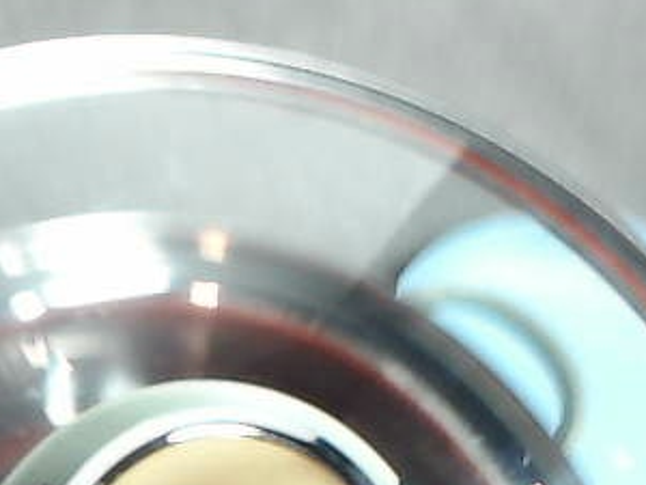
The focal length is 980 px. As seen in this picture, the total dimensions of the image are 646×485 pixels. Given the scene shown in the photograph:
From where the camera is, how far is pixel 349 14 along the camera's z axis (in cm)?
59.7

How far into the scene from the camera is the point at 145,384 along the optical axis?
0.633 feet

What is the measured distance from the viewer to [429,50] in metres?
0.589

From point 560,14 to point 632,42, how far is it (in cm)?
4.5

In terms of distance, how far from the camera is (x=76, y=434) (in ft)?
0.431

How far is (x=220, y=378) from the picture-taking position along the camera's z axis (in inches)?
7.72

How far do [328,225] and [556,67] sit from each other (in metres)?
0.193

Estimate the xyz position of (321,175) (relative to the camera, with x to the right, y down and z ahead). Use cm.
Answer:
(-0.1, -3.4, 50.3)

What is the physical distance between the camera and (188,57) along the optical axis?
0.198 meters

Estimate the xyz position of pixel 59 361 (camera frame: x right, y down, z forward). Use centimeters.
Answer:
(-5.3, 2.4, 19.2)

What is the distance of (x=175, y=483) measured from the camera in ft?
0.355

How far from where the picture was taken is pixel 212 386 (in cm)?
12.2

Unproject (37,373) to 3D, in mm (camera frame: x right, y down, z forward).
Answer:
(-57, 26, 191)

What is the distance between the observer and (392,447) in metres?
0.200
